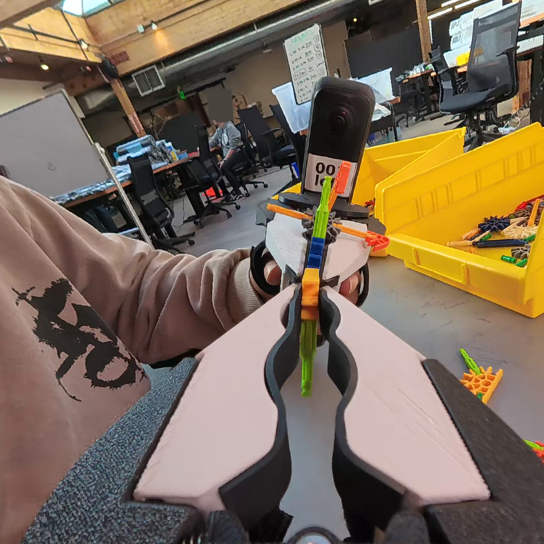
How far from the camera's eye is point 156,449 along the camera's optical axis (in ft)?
0.229

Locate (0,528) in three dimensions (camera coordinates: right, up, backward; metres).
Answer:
(-0.169, -0.165, -0.223)

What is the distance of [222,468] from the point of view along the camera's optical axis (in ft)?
0.211

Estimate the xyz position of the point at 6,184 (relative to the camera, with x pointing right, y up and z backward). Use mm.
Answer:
(-251, 75, -400)

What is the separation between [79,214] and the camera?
349.9cm

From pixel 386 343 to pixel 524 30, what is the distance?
4174 millimetres

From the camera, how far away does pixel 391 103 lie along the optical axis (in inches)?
100.48

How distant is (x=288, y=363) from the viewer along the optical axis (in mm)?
105

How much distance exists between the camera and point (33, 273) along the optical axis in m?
0.353

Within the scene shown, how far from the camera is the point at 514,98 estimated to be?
4.165 m

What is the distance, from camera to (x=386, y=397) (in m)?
0.078

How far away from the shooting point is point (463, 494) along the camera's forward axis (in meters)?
0.054

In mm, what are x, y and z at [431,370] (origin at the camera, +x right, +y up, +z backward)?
(42, -26, -85)
